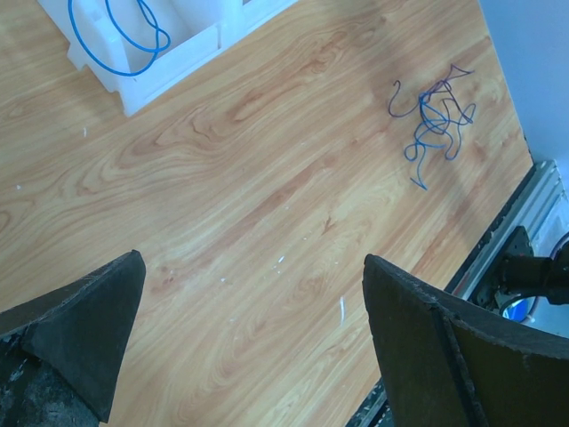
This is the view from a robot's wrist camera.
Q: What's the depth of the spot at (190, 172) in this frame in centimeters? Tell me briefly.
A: The camera is 34.6 centimeters from the spot at (190, 172).
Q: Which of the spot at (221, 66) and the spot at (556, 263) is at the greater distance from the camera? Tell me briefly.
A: Looks like the spot at (556, 263).
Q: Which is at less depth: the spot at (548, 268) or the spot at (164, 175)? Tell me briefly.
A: The spot at (164, 175), I think.
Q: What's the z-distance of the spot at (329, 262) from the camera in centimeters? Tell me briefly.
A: I'd estimate 44.2 centimeters.
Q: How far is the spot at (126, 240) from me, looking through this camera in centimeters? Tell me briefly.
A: 30.8 centimeters from the camera.
